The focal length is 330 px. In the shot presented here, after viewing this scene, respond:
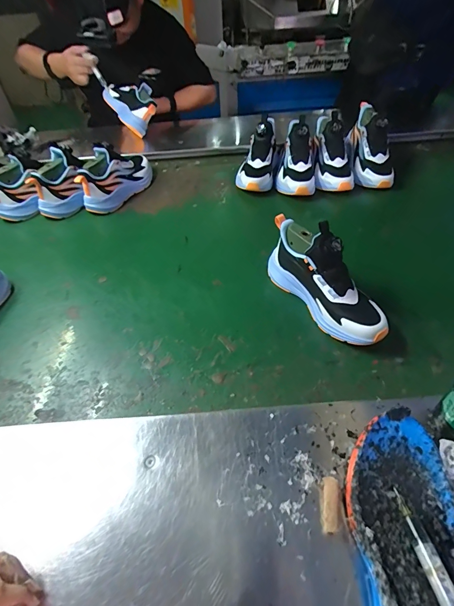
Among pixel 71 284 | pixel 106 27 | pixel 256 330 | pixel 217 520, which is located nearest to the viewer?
pixel 217 520

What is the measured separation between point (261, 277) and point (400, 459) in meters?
0.38

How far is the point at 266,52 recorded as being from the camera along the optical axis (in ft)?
4.46

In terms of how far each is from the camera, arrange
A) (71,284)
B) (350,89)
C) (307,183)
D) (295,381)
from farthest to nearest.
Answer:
(350,89), (307,183), (71,284), (295,381)

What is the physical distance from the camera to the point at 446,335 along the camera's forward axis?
1.757ft

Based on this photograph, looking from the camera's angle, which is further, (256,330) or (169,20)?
(169,20)

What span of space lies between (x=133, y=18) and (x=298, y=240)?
932mm

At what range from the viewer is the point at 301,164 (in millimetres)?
805

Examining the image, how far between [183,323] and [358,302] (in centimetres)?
28.3

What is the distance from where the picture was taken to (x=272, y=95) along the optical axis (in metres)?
1.52

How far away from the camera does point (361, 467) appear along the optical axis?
1.154ft

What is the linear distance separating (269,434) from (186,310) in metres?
0.26

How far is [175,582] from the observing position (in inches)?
12.51

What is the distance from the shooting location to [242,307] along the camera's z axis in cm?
58.9

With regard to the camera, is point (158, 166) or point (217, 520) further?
point (158, 166)

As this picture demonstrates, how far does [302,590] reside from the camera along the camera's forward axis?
31.0 cm

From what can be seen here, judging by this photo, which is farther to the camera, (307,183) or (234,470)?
(307,183)

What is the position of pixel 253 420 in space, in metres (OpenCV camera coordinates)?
(0.033, 0.147, 0.418)

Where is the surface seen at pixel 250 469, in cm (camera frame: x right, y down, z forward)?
(2.7, 19.0, 38.1)

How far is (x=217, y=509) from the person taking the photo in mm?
356

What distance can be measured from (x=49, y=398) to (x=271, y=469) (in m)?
0.33

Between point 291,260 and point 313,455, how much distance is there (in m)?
0.30

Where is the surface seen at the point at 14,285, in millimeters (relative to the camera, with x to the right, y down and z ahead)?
(-407, -33, 638)
